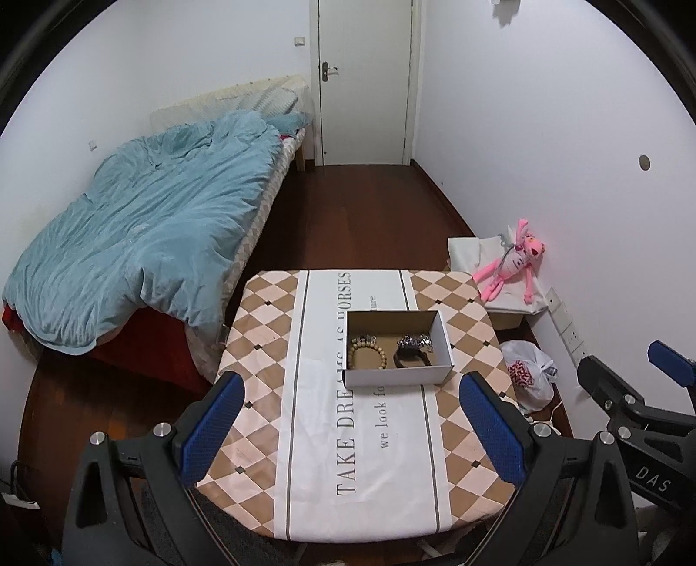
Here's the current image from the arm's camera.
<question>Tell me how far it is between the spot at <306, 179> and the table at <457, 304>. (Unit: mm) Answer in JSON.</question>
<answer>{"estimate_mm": 1959}</answer>
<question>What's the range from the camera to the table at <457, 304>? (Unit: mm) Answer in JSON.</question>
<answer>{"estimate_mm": 581}</answer>
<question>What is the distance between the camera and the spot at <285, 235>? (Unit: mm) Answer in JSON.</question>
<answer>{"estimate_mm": 1534}</answer>
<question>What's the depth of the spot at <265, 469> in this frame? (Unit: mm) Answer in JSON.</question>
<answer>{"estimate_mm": 342}</answer>
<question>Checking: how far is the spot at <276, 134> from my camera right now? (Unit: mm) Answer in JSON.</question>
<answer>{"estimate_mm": 1306}</answer>
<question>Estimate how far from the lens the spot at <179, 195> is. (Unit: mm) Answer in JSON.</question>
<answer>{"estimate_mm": 772}</answer>
